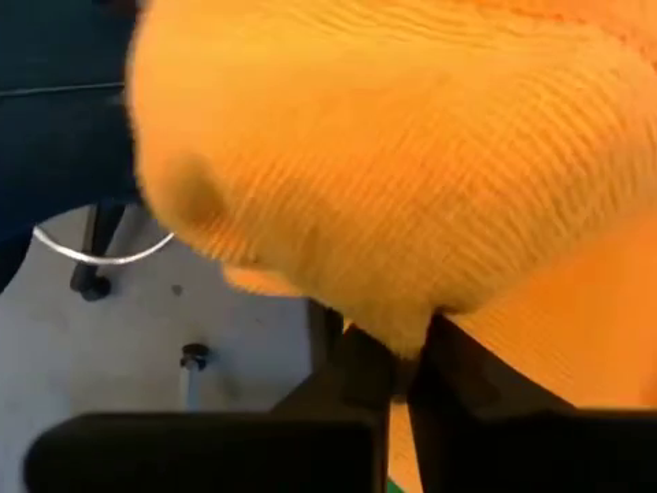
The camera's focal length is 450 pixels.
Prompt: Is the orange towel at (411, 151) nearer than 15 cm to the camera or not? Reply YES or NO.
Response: YES.

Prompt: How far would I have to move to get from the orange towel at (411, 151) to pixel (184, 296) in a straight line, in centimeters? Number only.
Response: 106.8

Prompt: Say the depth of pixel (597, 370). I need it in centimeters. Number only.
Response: 13.8

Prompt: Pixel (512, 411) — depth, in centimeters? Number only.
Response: 5.5

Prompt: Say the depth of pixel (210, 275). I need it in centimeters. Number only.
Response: 105.5

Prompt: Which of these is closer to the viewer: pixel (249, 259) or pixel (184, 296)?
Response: pixel (249, 259)

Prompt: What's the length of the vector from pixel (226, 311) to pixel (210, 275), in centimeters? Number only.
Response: 9.2

